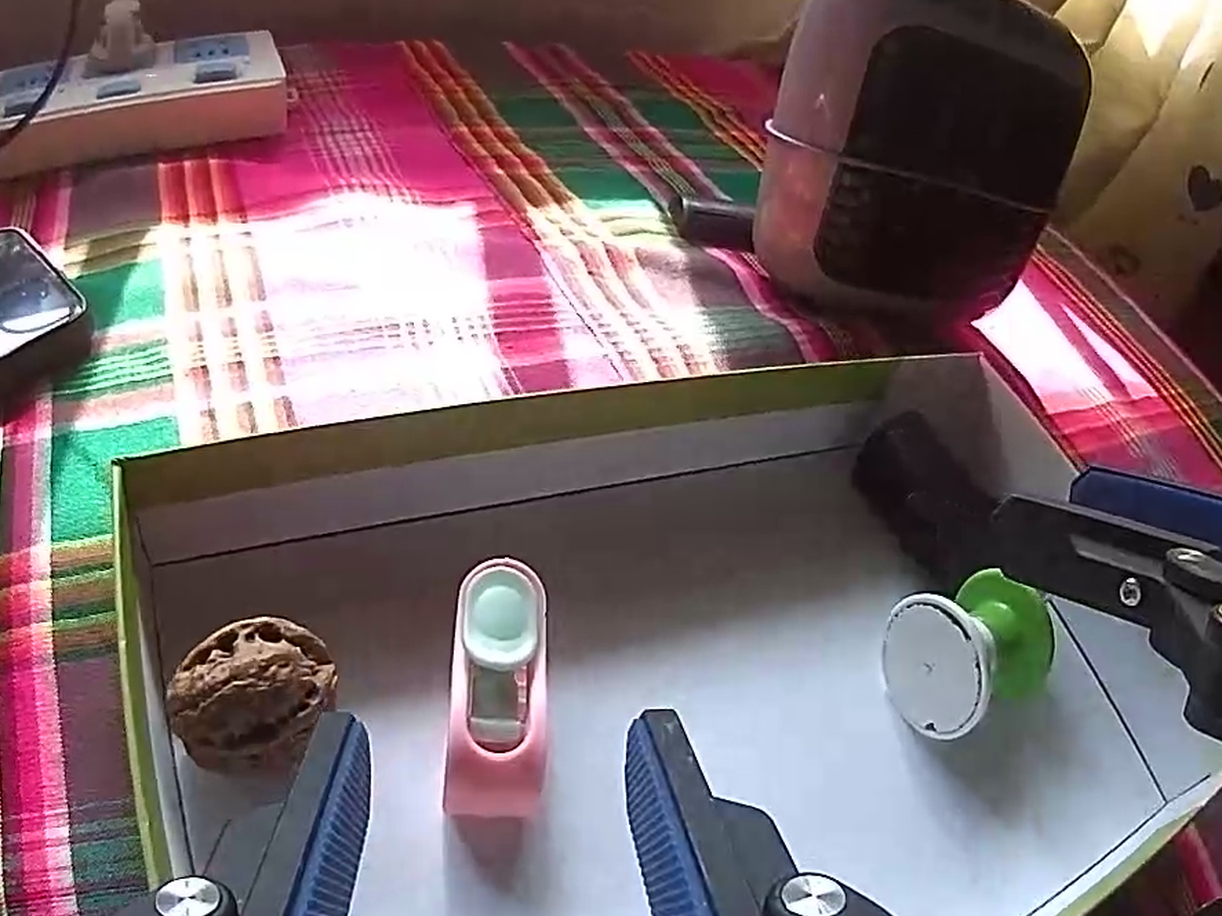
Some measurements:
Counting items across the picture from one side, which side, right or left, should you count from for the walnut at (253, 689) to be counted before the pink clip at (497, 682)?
Left.

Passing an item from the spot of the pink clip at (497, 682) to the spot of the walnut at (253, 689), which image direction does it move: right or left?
Left.

